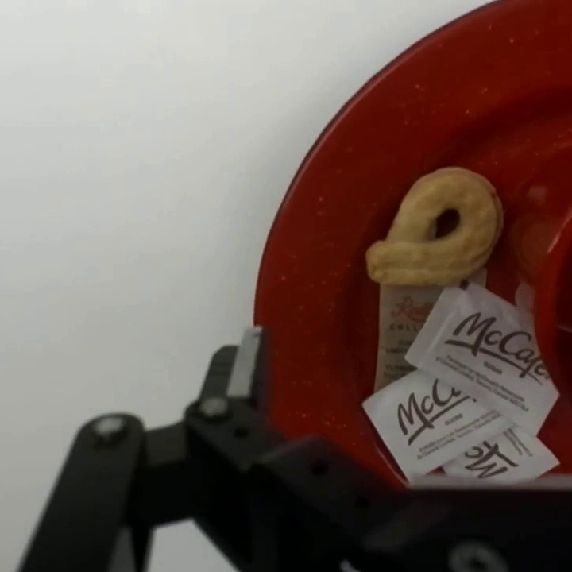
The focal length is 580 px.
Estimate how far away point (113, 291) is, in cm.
26.6
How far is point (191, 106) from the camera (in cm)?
23.7
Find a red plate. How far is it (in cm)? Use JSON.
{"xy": [543, 82], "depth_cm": 20.9}
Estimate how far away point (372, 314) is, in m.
0.245
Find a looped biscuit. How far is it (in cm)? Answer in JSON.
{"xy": [416, 259], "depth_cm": 22.1}
